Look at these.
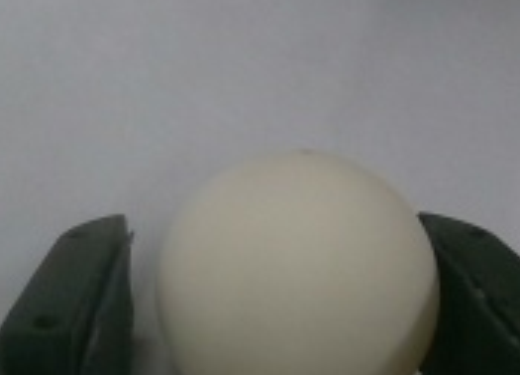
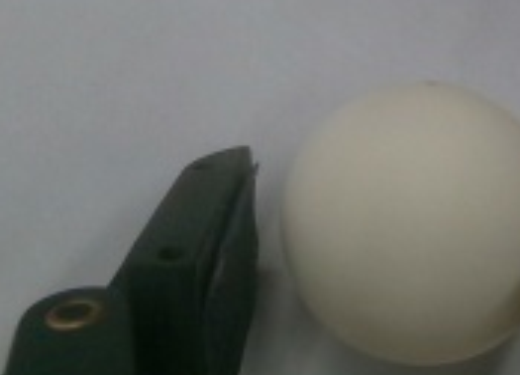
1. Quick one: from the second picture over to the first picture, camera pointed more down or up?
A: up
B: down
A
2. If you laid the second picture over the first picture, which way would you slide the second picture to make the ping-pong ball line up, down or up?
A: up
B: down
B
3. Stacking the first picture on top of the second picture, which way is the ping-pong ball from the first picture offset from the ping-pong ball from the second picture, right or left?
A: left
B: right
A
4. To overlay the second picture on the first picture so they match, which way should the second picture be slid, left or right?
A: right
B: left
B
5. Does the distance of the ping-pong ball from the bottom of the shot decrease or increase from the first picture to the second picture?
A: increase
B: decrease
A
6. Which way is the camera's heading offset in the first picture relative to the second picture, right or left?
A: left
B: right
B
